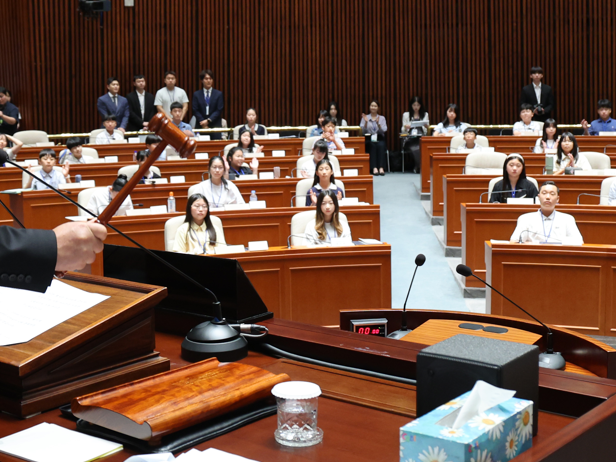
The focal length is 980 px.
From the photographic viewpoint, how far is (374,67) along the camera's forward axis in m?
15.8

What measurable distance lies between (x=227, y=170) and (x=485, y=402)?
7414mm

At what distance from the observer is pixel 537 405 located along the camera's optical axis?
164 centimetres

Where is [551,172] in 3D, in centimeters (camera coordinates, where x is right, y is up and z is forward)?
(244, 60, 1005)

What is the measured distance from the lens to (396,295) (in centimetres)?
765

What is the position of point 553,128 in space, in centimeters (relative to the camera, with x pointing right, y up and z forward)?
(283, 120, 1147)

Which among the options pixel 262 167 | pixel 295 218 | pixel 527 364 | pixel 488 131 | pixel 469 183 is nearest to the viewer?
pixel 527 364

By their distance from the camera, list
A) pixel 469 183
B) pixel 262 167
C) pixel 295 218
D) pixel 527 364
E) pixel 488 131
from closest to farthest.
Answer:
pixel 527 364 → pixel 295 218 → pixel 469 183 → pixel 262 167 → pixel 488 131

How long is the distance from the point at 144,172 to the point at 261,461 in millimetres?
602

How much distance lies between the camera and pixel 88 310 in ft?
6.06

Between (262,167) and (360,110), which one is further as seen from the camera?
(360,110)

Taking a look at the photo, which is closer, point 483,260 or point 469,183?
point 483,260

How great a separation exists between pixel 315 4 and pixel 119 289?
14.1 meters

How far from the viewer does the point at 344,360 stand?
81.3 inches

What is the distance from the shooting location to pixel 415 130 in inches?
586

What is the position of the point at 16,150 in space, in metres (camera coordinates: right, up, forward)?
(-3.22, 0.88, 10.61)

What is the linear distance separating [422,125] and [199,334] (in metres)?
13.0

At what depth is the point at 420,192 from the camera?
12705mm

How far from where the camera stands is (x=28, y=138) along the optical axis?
40.8 feet

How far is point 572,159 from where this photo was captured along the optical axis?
1001 cm

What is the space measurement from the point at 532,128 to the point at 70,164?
626cm

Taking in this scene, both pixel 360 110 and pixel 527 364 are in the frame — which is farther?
pixel 360 110

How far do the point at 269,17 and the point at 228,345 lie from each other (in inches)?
546
